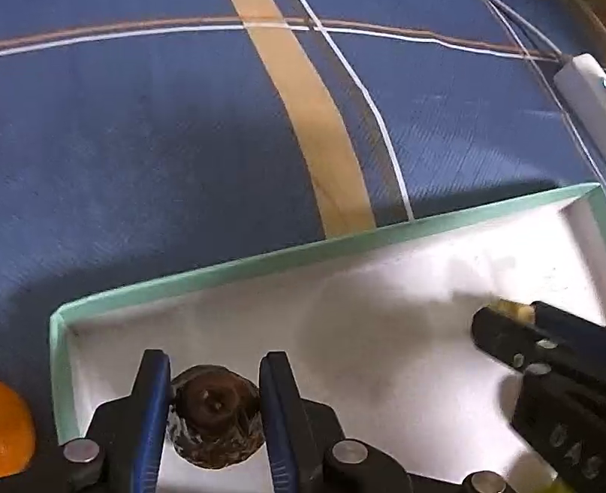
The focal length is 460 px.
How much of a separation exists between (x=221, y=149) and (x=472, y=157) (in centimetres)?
13.9

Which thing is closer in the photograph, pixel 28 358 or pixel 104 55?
pixel 28 358

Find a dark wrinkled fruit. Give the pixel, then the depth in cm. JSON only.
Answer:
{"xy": [217, 425], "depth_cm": 10.5}

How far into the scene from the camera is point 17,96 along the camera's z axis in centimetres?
17.0

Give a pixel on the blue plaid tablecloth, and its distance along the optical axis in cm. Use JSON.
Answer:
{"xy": [67, 164], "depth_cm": 16.5}

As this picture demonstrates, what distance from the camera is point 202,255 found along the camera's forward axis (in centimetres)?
17.0

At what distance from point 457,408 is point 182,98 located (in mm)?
181

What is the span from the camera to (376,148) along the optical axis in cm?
21.4

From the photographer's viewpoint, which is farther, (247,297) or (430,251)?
(430,251)

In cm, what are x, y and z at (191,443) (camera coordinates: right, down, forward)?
(-2.7, 5.2, 11.0)

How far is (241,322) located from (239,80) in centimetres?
11.4

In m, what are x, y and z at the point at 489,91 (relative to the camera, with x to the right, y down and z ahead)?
(0.127, -0.100, 0.277)

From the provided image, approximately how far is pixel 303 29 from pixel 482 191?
0.131m

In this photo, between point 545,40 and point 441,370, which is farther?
point 545,40

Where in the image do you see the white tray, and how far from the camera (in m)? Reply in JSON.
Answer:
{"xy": [321, 253], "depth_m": 0.164}

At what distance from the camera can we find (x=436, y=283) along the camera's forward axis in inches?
7.95

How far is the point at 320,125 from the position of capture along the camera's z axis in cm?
20.9

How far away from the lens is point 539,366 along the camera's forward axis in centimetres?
11.9

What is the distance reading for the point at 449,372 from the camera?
0.188 m

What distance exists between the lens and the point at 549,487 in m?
0.183
